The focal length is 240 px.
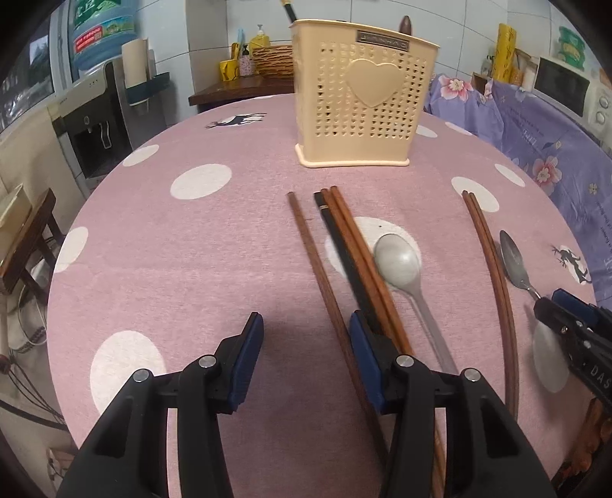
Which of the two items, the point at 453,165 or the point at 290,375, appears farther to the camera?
the point at 453,165

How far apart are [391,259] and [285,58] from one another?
768 mm

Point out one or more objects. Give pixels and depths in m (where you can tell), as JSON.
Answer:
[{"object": "water dispenser", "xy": [95, 126]}, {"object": "pale spoon", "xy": [400, 262], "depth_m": 0.142}]

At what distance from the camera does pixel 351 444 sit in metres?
0.086

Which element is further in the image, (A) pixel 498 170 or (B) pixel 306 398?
(A) pixel 498 170

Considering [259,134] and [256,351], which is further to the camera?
[259,134]

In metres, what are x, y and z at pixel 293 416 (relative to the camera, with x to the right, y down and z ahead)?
(-0.006, 0.079, 0.097)

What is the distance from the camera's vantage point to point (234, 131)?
0.314 metres

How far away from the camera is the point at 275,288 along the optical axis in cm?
14.4

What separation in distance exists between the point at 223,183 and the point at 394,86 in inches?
7.70

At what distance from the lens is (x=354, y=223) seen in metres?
0.174

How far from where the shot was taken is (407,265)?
0.142 m

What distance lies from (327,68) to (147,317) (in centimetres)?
23.7

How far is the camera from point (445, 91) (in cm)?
54.5

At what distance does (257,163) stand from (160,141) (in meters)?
0.243

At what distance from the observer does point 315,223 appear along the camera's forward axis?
0.594 feet

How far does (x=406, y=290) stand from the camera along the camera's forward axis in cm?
14.1

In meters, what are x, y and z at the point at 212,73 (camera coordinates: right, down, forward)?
(-0.400, -0.779, 0.712)
